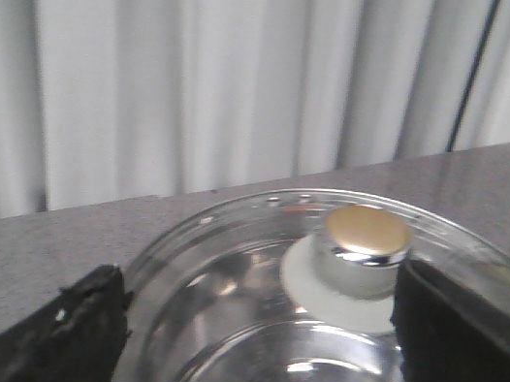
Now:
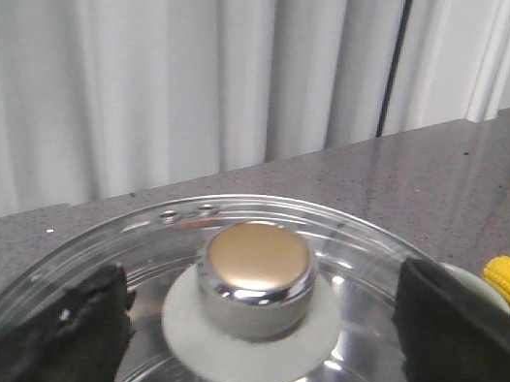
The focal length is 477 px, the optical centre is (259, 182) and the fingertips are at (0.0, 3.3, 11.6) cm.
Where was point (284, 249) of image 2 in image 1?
[387, 227]
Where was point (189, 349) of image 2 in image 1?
[306, 299]
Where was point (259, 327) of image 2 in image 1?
[364, 284]
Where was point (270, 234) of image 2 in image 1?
[377, 214]
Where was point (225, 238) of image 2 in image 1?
[339, 213]
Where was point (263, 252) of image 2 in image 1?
[370, 227]
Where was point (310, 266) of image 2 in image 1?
[409, 242]
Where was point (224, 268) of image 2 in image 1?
[340, 235]
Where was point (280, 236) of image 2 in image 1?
[384, 216]
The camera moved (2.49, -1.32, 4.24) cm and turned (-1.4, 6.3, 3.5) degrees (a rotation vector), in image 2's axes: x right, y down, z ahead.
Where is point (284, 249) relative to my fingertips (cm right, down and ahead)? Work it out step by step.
Match in image 1: (387, 227)
Lens distortion: small
Corrected for the turn = (387, 227) rotated by (1.4, -6.3, -3.5) degrees = (334, 208)
Shift in x = 334 - 284 = 50 px
Pixels from centre = 334 - 259 = 75 px
Depth = (focal length * move right - pixels from centre * move ahead) / shift = (477 * 2.49 - 75 * 4.24) / 50 = (1187.73 - 318) / 50 = 869.73 / 50 = 17.4 cm
Right of the camera = (x - centre x) * depth / focal length = (284 - 259) * 17.4 / 477 = 0.9 cm
Down from the camera = (y - centre y) * depth / focal length = (249 - 182) * 17.4 / 477 = 2.4 cm
Offset = (right, down, depth) - fingertips = (0.9, 2.4, 17.4) - (0.0, 3.3, 11.6) = (0.9, -0.9, 5.8) cm
Would the fingertips close on that exact spot? no
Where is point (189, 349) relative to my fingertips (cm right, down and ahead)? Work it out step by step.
Match in image 1: (306, 299)
Lens distortion: small
Corrected for the turn = (306, 299) rotated by (1.4, -6.3, -3.5) degrees = (260, 285)
Shift in x = 260 - 189 = 71 px
Pixels from centre = 260 - 259 = 1 px
Depth = (focal length * move right - pixels from centre * move ahead) / shift = (477 * 2.49 - 1 * 4.24) / 71 = (1187.73 - 4.24) / 71 = 1183.49 / 71 = 16.7 cm
Right of the camera = (x - centre x) * depth / focal length = (189 - 259) * 16.7 / 477 = -2.5 cm
Down from the camera = (y - centre y) * depth / focal length = (349 - 182) * 16.7 / 477 = 5.8 cm
Offset = (right, down, depth) - fingertips = (-2.5, 5.8, 16.7) - (0.0, 3.3, 11.6) = (-2.5, 2.5, 5.1) cm
Would the fingertips close on that exact spot? no
